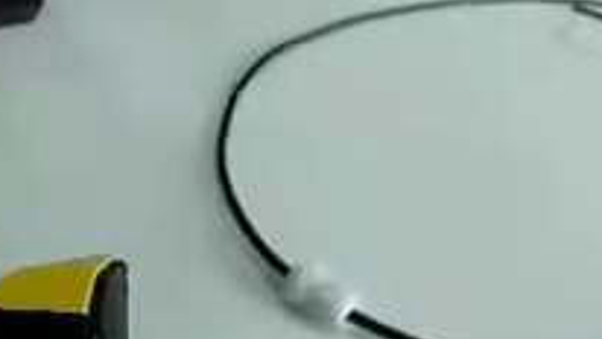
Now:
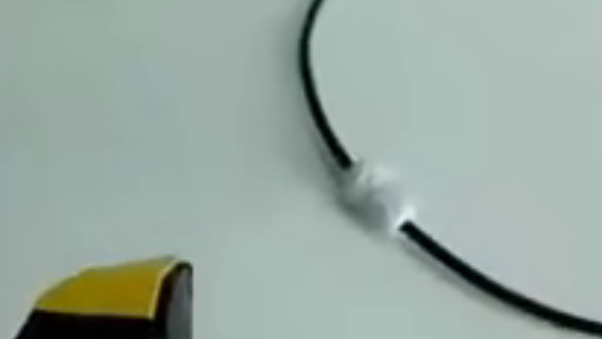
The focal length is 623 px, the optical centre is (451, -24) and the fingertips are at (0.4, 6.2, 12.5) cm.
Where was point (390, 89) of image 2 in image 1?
[310, 191]
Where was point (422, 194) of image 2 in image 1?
[361, 284]
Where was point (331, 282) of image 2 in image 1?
out of view
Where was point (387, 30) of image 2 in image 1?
[298, 136]
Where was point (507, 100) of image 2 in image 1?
[421, 181]
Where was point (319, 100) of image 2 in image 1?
[246, 215]
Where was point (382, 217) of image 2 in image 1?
[327, 312]
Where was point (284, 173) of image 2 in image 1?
[225, 288]
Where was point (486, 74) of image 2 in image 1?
[398, 161]
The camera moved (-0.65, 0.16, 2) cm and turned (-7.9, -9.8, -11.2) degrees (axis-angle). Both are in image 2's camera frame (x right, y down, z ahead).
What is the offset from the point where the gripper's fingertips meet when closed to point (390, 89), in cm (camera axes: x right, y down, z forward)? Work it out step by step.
In image 1: (310, 191)
Lens distortion: too large to triangulate
Estimated depth ≈ 32.9 cm
Right of the camera = (x − centre x) × depth / focal length = (390 − 451) × 32.9 / 623 = -3.2 cm
Down from the camera = (y − centre y) × depth / focal length = (89 − (-24)) × 32.9 / 623 = 6.0 cm
From the fingertips = (right, down, depth) − fingertips = (-3.2, 6.0, 32.9) − (0.4, 6.2, 12.5) = (-3.6, -0.2, 20.4) cm
Between the fingers? no
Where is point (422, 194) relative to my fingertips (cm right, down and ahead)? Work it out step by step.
In image 1: (361, 284)
Lens distortion: too large to triangulate
Estimated depth ≈ 27.3 cm
Right of the camera ≈ -1.3 cm
Down from the camera ≈ 10.0 cm
From the fingertips = (right, down, depth) − fingertips = (-1.3, 10.0, 27.3) − (0.4, 6.2, 12.5) = (-1.7, 3.8, 14.8) cm
Between the fingers? no
